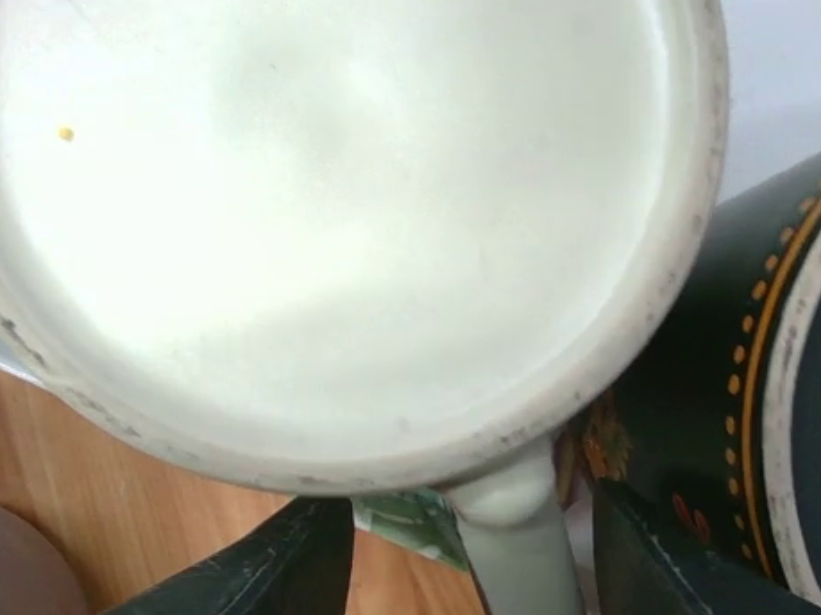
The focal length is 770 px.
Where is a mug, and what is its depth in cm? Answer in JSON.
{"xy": [58, 68], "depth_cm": 9.2}
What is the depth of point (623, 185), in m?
0.094
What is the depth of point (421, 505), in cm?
19.8
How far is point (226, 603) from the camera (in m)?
0.088
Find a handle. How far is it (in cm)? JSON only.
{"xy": [512, 524], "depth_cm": 10.9}
